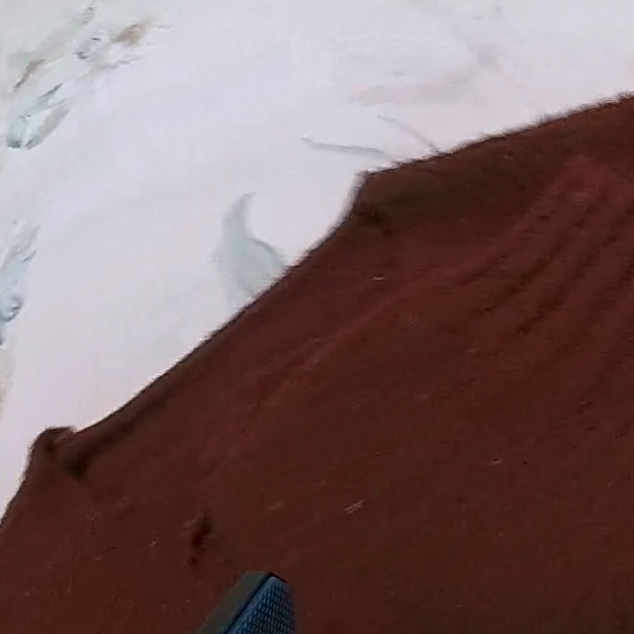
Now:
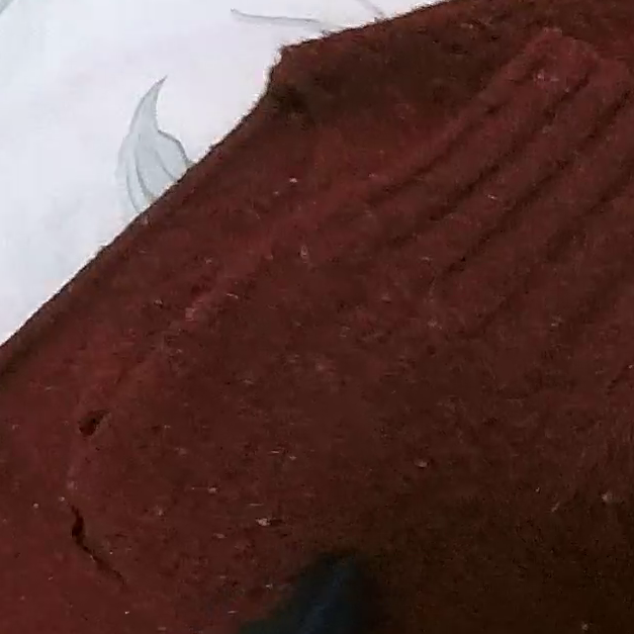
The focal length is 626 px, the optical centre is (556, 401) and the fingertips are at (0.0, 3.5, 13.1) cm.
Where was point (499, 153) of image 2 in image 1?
[549, 248]
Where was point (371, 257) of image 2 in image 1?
[458, 322]
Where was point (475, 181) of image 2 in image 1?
[535, 268]
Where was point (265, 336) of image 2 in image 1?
[377, 377]
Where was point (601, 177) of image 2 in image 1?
[621, 264]
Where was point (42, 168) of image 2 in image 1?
[140, 262]
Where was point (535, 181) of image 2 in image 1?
[576, 267]
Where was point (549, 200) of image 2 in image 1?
[587, 280]
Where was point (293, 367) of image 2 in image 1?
[402, 397]
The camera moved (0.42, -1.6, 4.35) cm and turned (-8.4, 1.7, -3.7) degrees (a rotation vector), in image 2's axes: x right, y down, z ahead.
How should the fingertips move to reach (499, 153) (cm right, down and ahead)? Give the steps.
Same point in image 1: (549, 248)
Lens distortion: too large to triangulate
Depth ≈ 11.4 cm
Right of the camera ≈ -1.1 cm
Down from the camera ≈ -4.8 cm
From the fingertips = (right, down, depth) - fingertips = (-1.1, -4.8, 11.4) - (0.0, 3.5, 13.1) = (-1.1, -8.3, -1.7) cm
Would the fingertips close on that exact spot? no
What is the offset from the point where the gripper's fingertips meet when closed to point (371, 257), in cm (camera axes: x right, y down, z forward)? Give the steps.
Same point in image 1: (458, 322)
Lens distortion: too large to triangulate
Depth ≈ 11.3 cm
Right of the camera ≈ -3.5 cm
Down from the camera ≈ -2.7 cm
From the fingertips = (right, down, depth) - fingertips = (-3.5, -2.7, 11.3) - (0.0, 3.5, 13.1) = (-3.5, -6.2, -1.8) cm
Would the fingertips close on that exact spot? no
